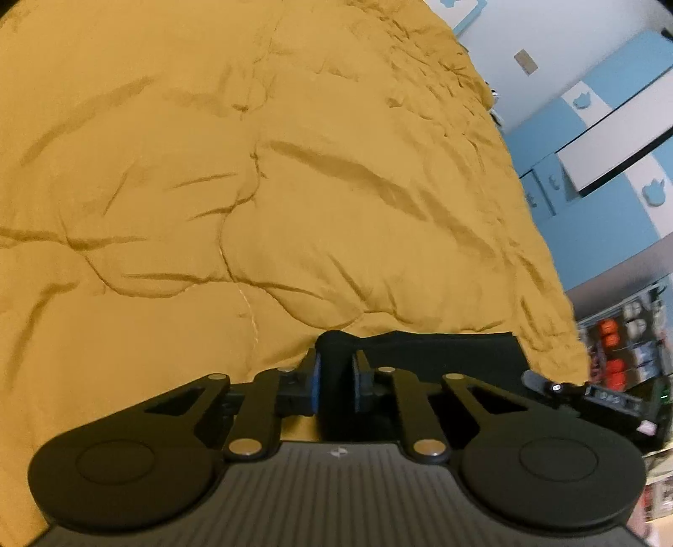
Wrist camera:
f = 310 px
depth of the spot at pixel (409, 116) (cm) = 36
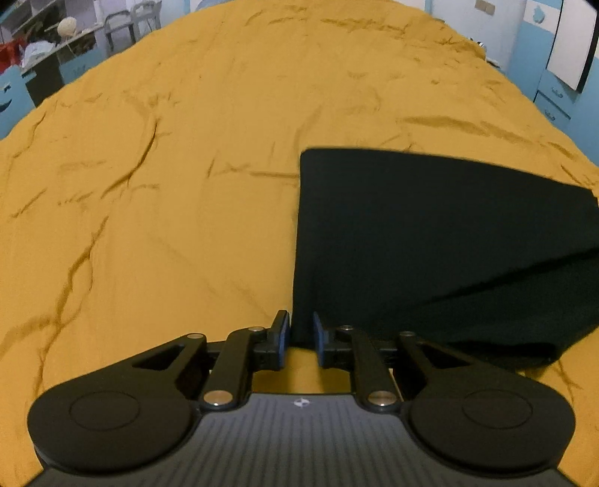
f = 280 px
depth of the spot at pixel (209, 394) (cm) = 6
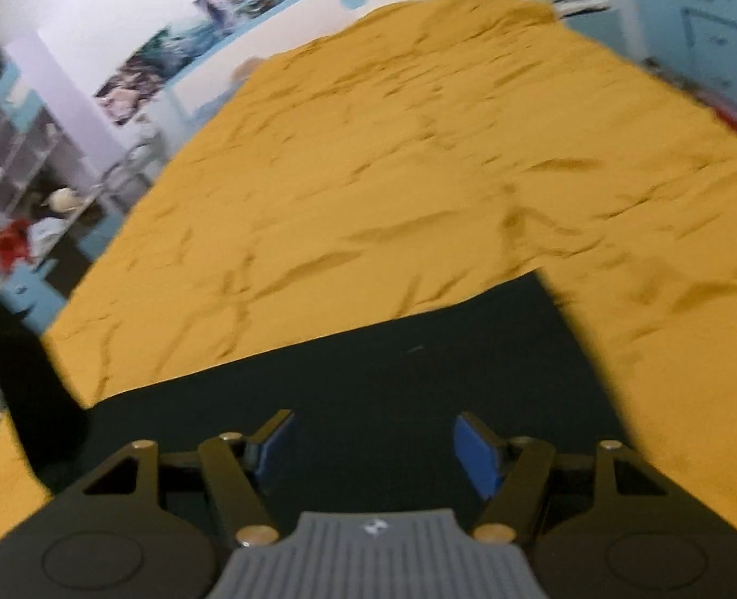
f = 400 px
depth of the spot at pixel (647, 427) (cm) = 17
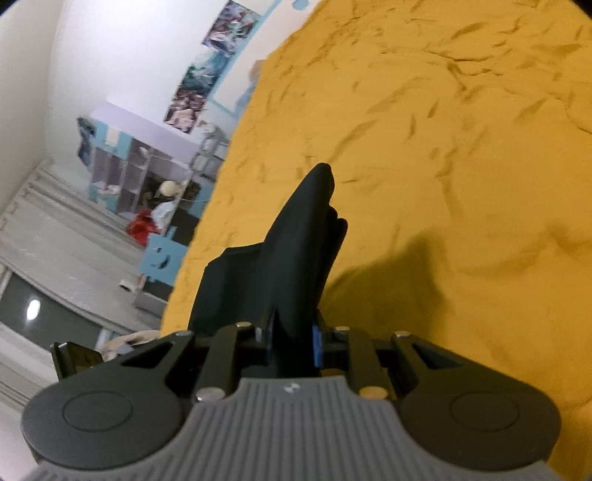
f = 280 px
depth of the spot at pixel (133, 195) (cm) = 257
